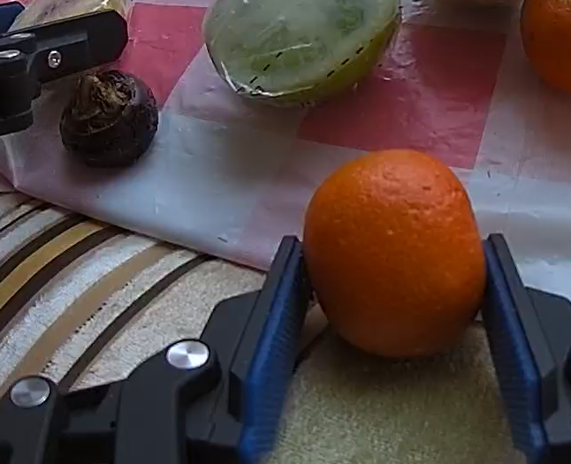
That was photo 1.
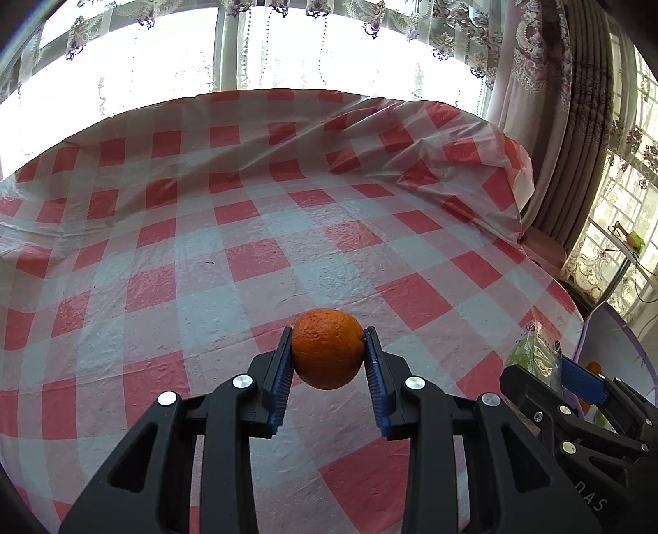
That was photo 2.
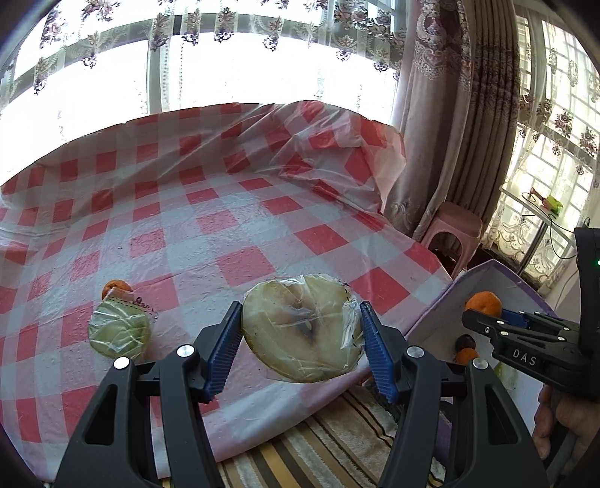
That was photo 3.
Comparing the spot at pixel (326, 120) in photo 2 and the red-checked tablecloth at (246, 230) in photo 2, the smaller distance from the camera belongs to the red-checked tablecloth at (246, 230) in photo 2.
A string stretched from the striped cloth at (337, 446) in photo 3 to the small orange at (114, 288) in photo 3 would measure 22.9 centimeters.
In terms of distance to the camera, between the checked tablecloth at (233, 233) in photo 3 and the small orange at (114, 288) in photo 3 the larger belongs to the checked tablecloth.
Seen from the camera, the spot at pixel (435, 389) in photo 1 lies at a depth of 10.9 centimeters.
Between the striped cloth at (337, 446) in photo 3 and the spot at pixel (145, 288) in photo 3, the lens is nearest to the striped cloth at (337, 446) in photo 3.
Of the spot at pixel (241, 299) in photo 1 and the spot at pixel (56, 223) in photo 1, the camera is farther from the spot at pixel (56, 223) in photo 1.
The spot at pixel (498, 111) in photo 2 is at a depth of 70.8 centimeters.
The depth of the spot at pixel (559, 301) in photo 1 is 9.0 centimeters.
